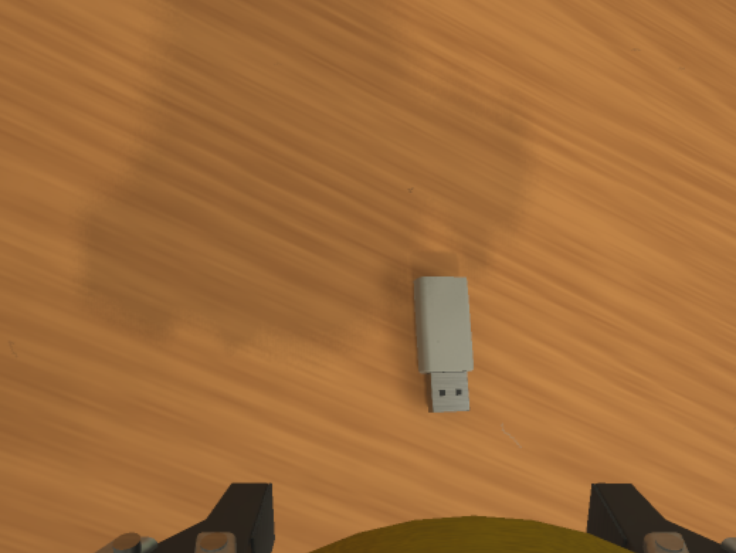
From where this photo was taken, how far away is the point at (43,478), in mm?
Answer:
156 mm.
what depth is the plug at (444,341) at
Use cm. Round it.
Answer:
18 cm.
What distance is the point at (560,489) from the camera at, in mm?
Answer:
188 mm.
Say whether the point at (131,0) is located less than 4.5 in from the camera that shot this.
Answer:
No.
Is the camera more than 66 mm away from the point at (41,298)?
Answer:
Yes.
